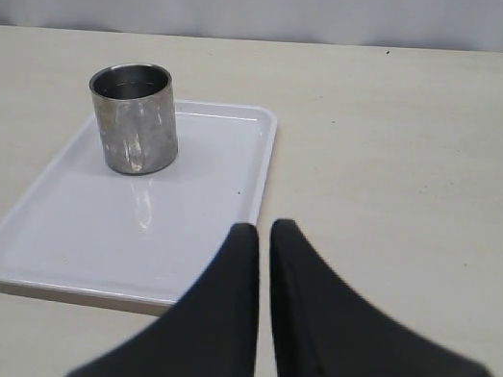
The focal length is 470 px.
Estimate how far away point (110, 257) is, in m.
0.350
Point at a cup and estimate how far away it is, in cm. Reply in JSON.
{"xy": [127, 115], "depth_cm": 39.7}
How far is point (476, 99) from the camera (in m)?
0.561
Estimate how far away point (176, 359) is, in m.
0.062
